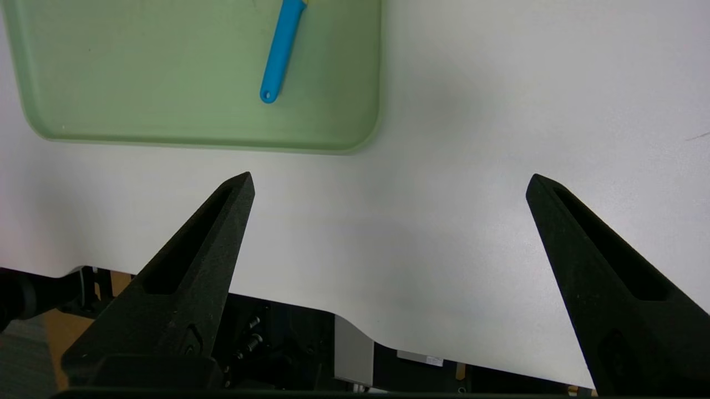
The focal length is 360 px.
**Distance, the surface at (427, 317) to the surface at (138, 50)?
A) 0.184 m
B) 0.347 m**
B)

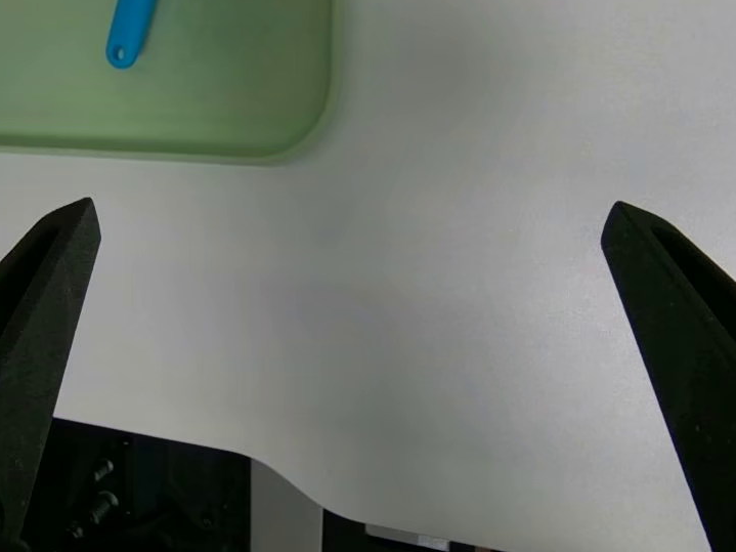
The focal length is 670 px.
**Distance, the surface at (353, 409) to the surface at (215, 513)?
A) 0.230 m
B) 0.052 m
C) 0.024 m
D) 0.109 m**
A)

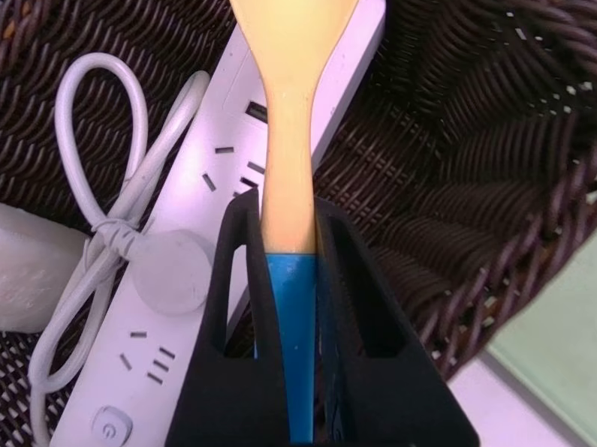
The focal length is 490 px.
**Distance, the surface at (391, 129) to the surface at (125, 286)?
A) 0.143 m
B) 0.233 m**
A)

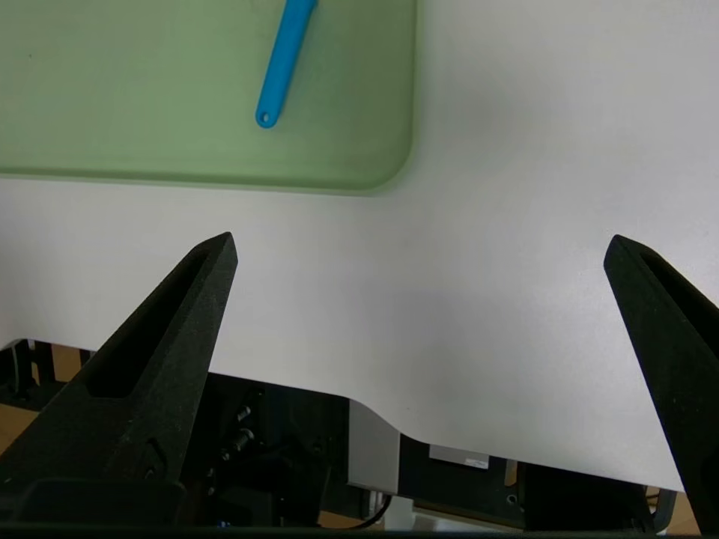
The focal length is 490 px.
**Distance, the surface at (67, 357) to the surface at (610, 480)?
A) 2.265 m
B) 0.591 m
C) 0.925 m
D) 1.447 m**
B)

